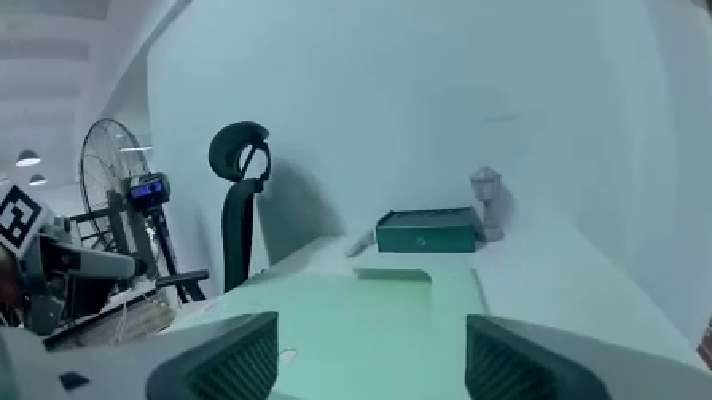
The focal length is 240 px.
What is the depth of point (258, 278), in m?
0.55
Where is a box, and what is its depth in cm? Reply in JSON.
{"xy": [421, 230], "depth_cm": 56.1}
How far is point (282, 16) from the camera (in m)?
0.76
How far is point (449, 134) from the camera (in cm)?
62.5
